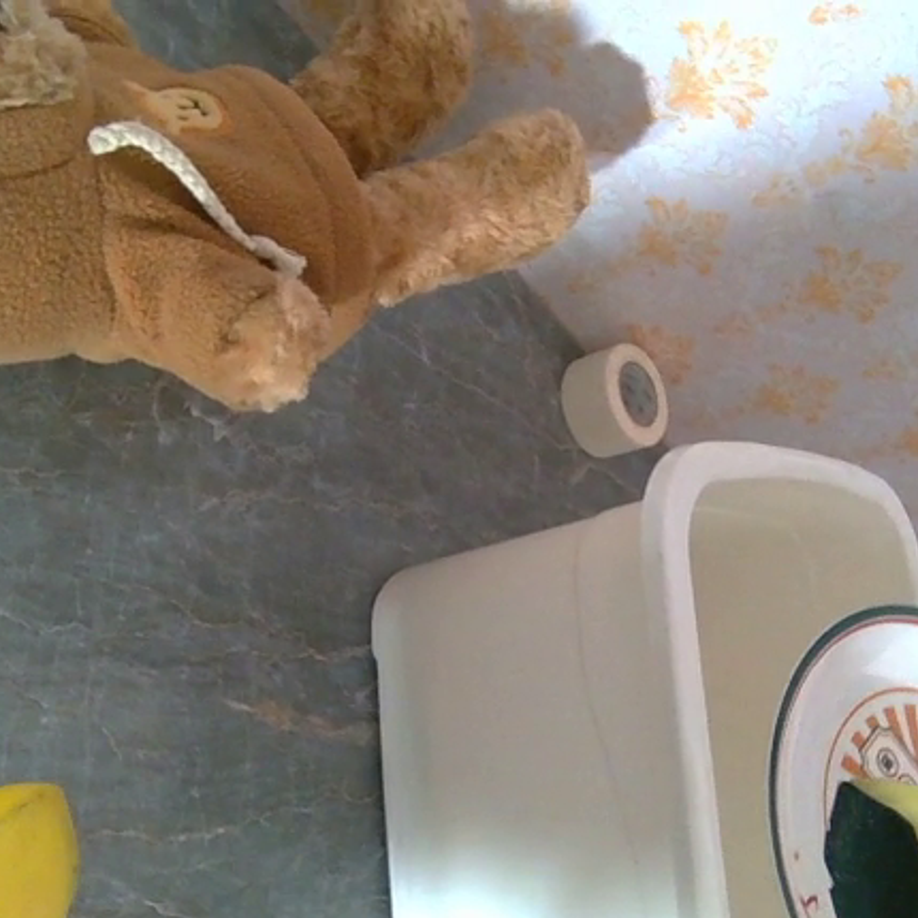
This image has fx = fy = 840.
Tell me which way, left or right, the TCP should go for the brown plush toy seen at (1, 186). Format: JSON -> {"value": "left"}
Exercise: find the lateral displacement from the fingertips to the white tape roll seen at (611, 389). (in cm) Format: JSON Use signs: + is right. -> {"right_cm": 9.8}
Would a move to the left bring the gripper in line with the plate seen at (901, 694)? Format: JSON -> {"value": false}
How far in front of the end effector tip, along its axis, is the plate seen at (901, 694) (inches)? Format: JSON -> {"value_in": 8.3}
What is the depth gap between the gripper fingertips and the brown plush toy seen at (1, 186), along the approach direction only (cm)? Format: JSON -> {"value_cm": 17.0}
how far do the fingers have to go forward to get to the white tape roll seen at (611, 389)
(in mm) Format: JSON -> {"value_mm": 424}
